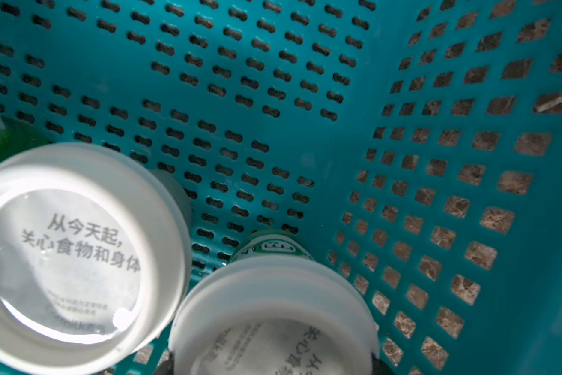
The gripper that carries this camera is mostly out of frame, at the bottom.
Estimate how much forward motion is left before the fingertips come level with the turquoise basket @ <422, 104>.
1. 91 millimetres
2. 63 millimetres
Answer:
2
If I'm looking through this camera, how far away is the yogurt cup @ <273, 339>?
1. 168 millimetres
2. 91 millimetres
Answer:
2
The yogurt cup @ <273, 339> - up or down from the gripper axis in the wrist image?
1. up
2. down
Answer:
1
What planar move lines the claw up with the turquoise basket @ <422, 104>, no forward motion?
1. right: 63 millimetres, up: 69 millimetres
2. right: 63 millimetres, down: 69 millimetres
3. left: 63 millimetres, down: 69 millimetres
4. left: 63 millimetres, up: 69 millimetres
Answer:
1
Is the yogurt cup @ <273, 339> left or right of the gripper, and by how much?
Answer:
right: 1 millimetre
